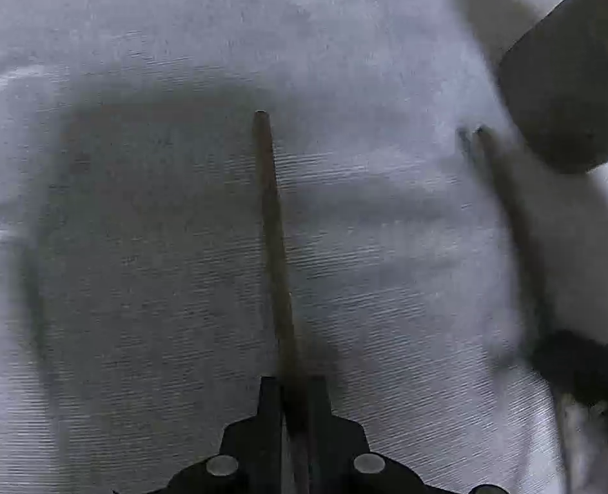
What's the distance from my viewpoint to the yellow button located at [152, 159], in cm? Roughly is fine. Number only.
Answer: no yellow button visible
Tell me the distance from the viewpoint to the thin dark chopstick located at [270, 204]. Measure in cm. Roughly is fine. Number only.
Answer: 12
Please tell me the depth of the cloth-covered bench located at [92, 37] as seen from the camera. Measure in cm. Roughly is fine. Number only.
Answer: 12
